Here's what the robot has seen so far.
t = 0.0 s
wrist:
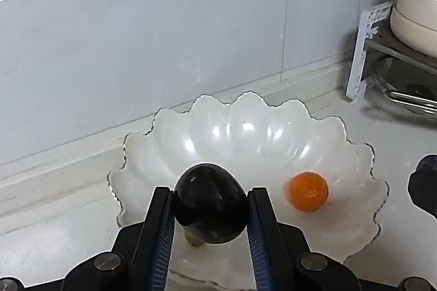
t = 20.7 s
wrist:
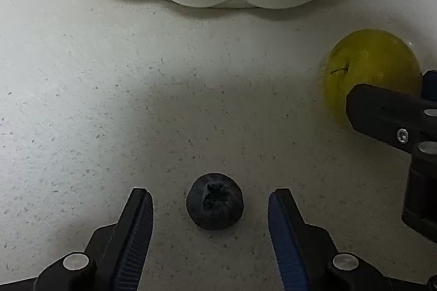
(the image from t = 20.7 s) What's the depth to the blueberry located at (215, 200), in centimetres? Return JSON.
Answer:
{"result_cm": 12.6}
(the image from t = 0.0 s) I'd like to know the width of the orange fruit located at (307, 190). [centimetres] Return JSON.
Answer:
{"result_cm": 4.7}
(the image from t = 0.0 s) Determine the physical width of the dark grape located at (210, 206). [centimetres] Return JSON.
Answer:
{"result_cm": 2.5}
